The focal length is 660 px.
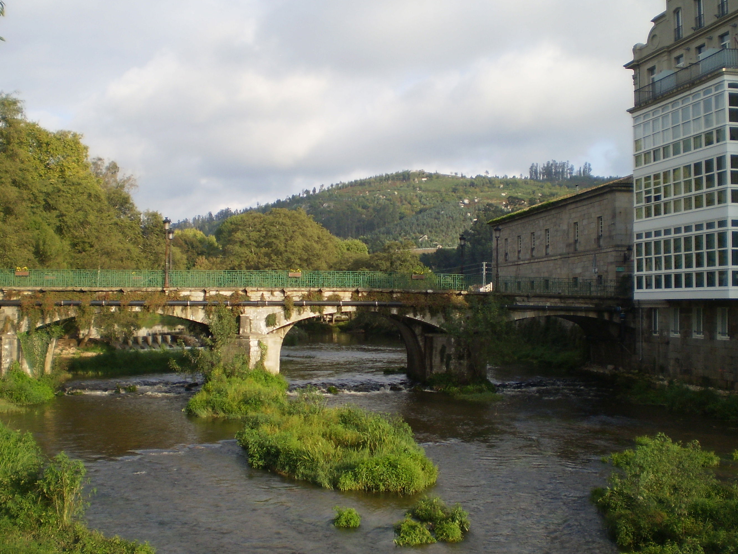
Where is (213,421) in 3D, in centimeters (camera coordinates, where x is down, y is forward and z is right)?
(560, 2544, -603)

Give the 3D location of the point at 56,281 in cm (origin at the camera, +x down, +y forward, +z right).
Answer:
(24, 3193, -1530)

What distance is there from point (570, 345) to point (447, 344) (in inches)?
596

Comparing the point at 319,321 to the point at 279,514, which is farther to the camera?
the point at 319,321

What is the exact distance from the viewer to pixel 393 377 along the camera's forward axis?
3899cm

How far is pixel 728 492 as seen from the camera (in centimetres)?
1517

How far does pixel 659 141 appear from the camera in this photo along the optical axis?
102 feet

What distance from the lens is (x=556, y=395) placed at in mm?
33873

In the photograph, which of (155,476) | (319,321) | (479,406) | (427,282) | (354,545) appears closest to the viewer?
(354,545)

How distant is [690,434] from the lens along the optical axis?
2415 cm

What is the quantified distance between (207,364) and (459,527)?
65.5 ft

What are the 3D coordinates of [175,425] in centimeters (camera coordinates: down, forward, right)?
(556, 2446, -724)

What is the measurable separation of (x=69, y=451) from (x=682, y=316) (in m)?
27.7

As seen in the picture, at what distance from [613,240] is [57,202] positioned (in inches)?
1389

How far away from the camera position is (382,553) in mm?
12595

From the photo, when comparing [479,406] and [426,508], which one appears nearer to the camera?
[426,508]

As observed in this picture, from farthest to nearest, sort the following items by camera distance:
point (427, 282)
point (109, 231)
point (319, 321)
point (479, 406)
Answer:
point (319, 321)
point (109, 231)
point (427, 282)
point (479, 406)

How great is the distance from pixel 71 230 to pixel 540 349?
33.7 m

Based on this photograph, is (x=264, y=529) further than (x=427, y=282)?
No

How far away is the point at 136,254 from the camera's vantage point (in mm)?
50041

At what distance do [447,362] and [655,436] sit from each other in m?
13.4

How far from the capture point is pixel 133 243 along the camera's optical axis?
56921mm

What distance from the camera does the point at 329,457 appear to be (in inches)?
717
